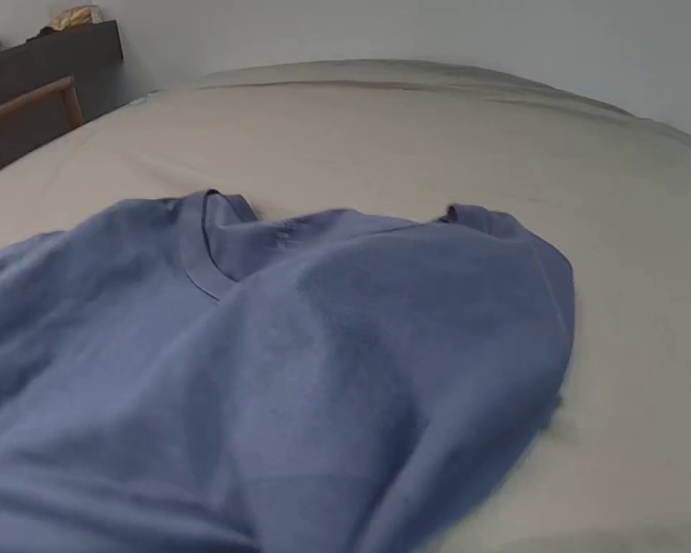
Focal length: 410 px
**Which has the larger depth value, point column 303, row 117 or point column 41, row 314?**
point column 303, row 117

**Which object lies further away from the lens, point column 207, row 550 or point column 67, row 294?**
point column 67, row 294

**Not the pixel distance, the real one: how far is point column 207, row 550 from point column 121, row 181? (in inches) Number only.**
14.3

**Point column 549, row 231 is how far from the camera? (in inches) Number only.**
10.3

**Work out how far point column 121, row 181 is from the camera's viewpoint. (in inches) Number only.**
14.1

